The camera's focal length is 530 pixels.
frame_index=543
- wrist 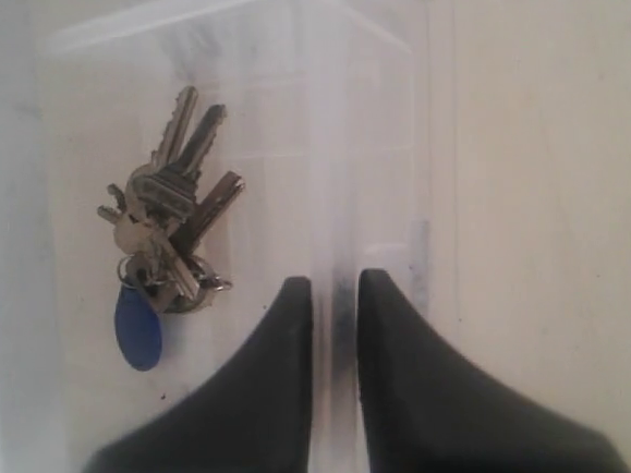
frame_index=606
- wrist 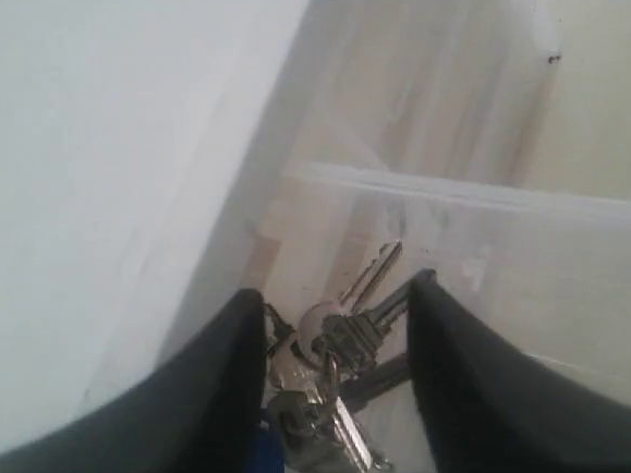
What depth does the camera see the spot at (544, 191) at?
I'd say 33.6 centimetres.
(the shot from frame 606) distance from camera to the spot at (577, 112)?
Close to 34.2 centimetres.
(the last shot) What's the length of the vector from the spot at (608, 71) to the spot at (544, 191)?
9.0 centimetres or so.
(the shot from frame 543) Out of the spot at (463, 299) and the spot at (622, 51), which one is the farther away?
Probably the spot at (463, 299).
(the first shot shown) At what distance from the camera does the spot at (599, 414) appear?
Somewhere near 27.7 centimetres.
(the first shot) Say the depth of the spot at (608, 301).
26.6 centimetres, roughly.
